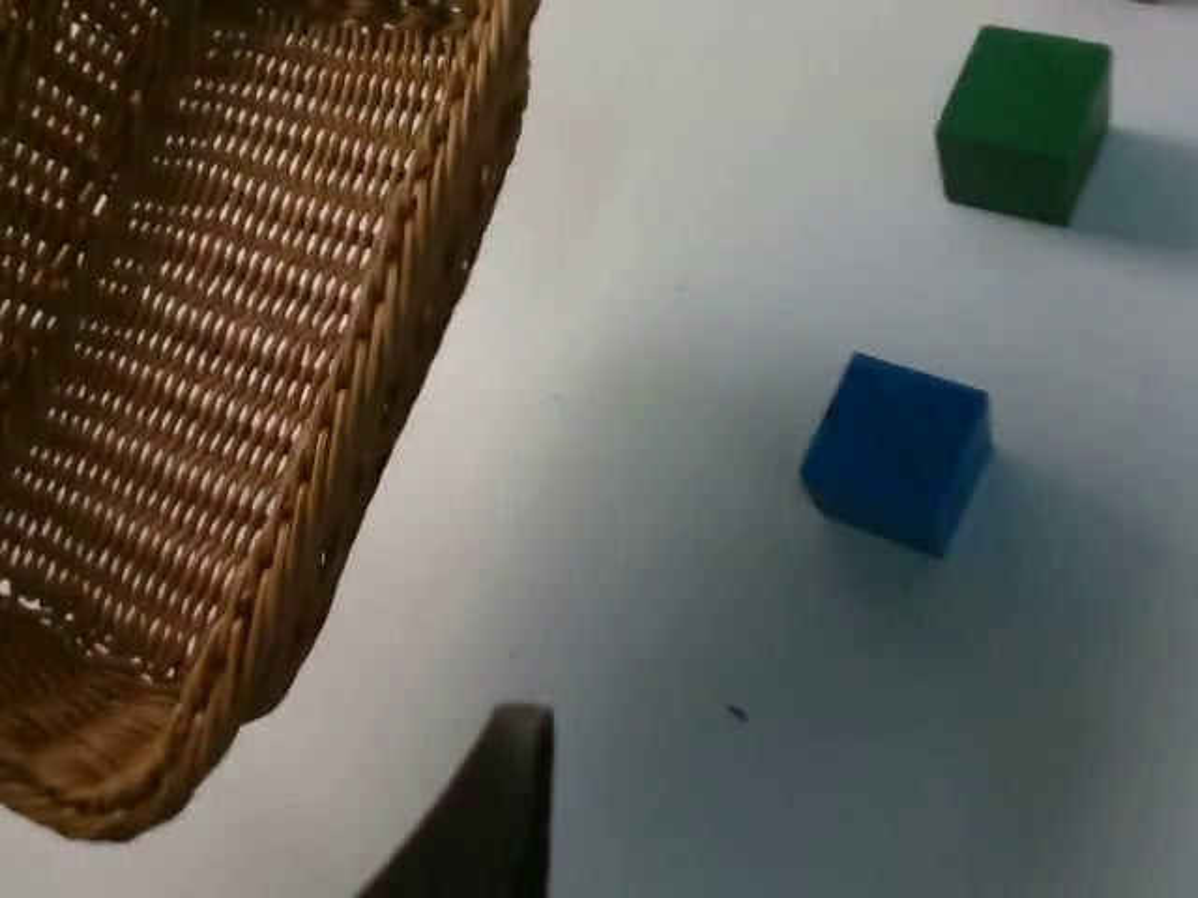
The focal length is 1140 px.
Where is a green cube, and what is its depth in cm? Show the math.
Pixel: (1026, 120)
Endpoints: (945, 105), (1104, 140)
Apparent size = sqrt((1104 - 945)^2 + (140 - 105)^2) = 163 px
True size ≈ 6.5 cm
Distance from the camera = focal length * true size / apparent size = 1140 * 6.5 / 163 = 45.5 cm
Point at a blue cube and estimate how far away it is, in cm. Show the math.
Pixel: (897, 451)
Endpoints: (821, 421), (978, 482)
Apparent size = sqrt((978 - 821)^2 + (482 - 421)^2) = 168 px
True size ≈ 6.3 cm
Distance from the camera = focal length * true size / apparent size = 1140 * 6.3 / 168 = 42.8 cm
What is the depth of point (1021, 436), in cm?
43.5
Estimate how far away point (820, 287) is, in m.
0.49
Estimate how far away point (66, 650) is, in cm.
33.7
